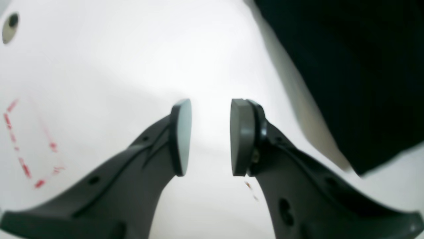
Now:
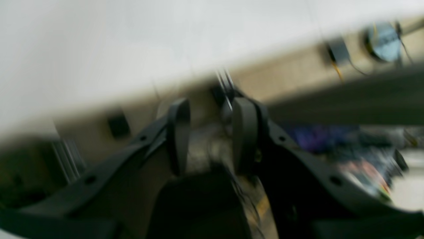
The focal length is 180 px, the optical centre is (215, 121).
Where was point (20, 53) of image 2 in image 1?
out of view
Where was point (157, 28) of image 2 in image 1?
out of view
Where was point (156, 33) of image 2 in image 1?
out of view
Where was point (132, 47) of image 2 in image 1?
out of view
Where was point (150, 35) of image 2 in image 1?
out of view
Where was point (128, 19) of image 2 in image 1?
out of view
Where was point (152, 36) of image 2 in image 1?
out of view
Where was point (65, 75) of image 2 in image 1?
out of view
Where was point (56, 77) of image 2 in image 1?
out of view
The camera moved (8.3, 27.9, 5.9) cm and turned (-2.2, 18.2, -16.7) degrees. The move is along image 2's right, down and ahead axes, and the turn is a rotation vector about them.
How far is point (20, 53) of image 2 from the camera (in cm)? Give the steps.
In image 1: out of view, so can't triangulate
Depth by eye: about 15.0 cm
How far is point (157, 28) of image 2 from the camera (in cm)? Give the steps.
In image 1: out of view, so can't triangulate
Depth by eye: about 16.0 cm
